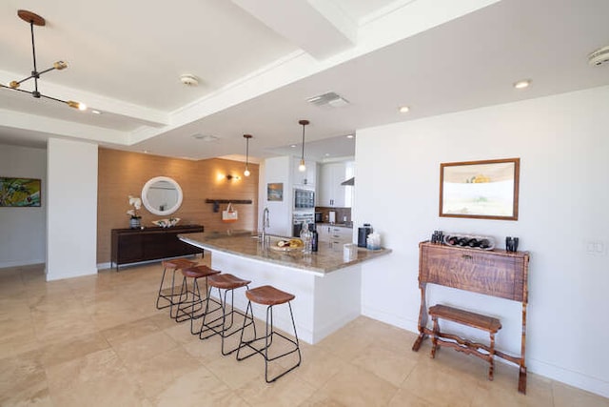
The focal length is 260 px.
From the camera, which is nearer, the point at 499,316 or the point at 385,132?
the point at 499,316

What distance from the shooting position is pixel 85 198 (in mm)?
4961

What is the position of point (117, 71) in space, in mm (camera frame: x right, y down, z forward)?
(-1876, -1317, 2650)

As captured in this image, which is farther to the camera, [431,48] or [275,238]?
[275,238]

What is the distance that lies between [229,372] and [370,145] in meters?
2.96

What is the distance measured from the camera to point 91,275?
16.4ft

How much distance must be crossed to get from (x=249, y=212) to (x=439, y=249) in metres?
6.14

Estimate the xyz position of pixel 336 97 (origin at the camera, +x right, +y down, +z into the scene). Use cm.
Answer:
(30, -98, 246)

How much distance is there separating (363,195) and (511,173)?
1.59 meters

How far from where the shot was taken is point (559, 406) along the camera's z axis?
6.59 ft

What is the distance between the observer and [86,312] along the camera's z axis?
3424 millimetres

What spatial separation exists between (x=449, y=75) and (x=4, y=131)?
6.10 metres

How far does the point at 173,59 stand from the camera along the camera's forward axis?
93.4 inches

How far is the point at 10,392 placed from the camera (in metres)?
2.01

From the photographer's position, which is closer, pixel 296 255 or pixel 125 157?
pixel 296 255

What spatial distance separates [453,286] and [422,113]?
1829mm

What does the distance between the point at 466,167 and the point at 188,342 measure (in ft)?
11.3

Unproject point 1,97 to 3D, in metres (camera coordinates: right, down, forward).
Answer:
(-3.70, -1.29, 3.23)

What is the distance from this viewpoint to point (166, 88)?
2.98m

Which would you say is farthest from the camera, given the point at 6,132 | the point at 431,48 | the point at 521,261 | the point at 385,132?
the point at 6,132

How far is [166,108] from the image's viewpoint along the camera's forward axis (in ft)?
11.9

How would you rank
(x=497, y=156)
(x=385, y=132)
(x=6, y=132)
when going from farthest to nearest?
(x=6, y=132) > (x=385, y=132) > (x=497, y=156)

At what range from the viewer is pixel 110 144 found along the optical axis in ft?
16.4
